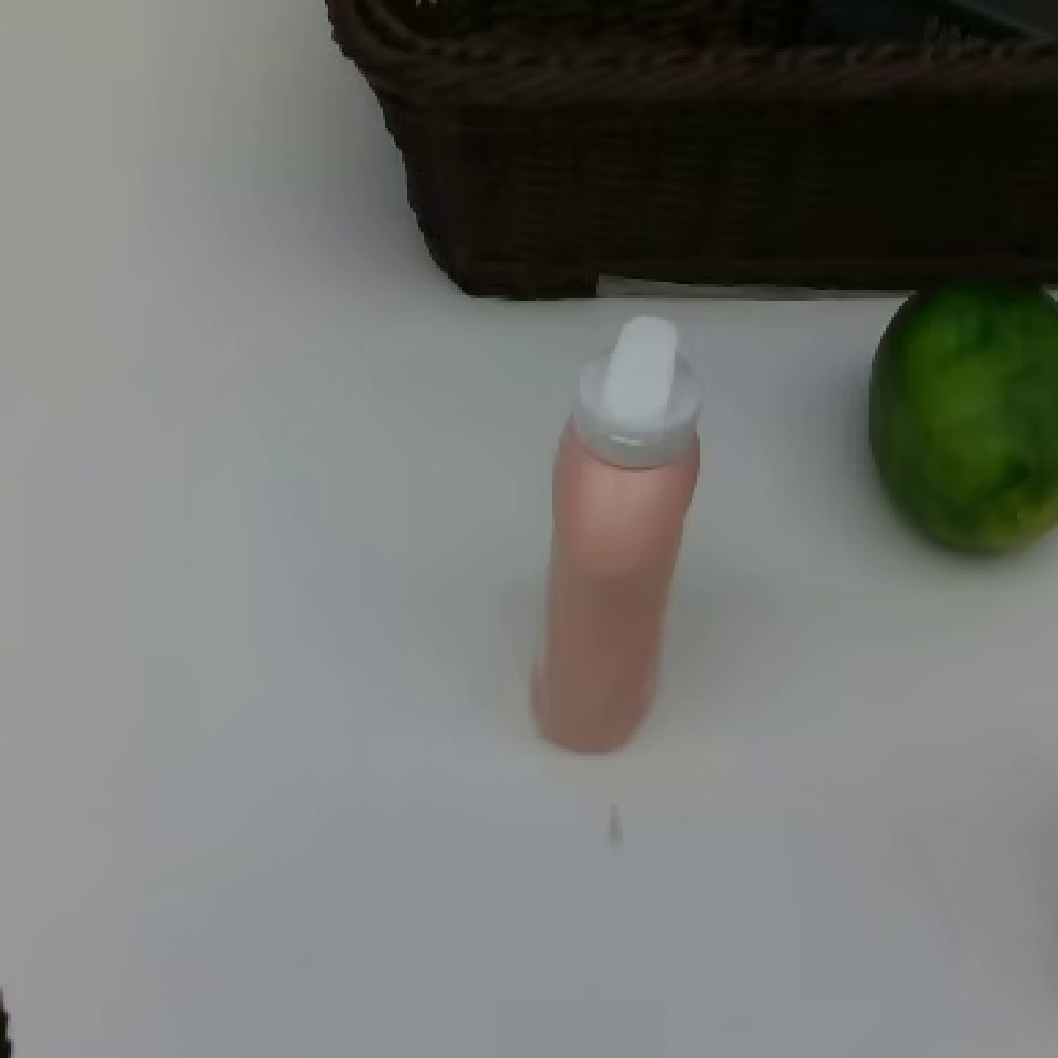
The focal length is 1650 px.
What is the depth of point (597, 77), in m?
0.44
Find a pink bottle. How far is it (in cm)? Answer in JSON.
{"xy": [608, 580], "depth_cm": 36.7}
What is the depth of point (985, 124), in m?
0.47
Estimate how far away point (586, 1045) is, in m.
0.38
